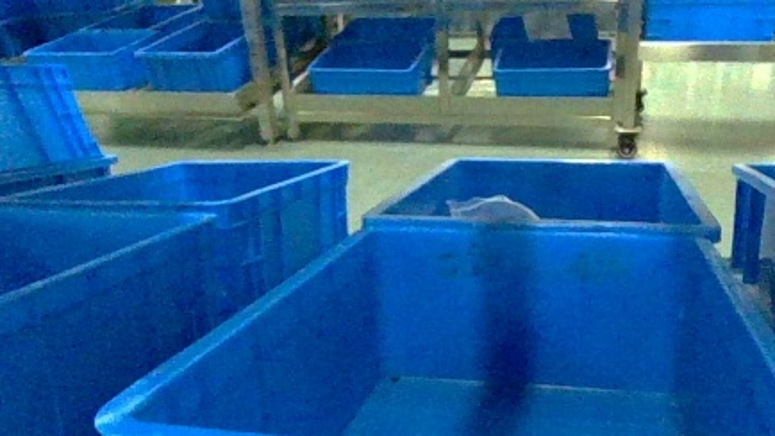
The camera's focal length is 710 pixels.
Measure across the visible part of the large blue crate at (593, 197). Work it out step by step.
True size ≈ 34.1 cm
Opposite edges: (407, 189), (701, 203)
Size in pixels = √((701 − 407)² + (203 − 189)²) = 294 px
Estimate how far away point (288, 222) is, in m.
0.946
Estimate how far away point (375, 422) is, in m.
0.648
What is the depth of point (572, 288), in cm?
67.9
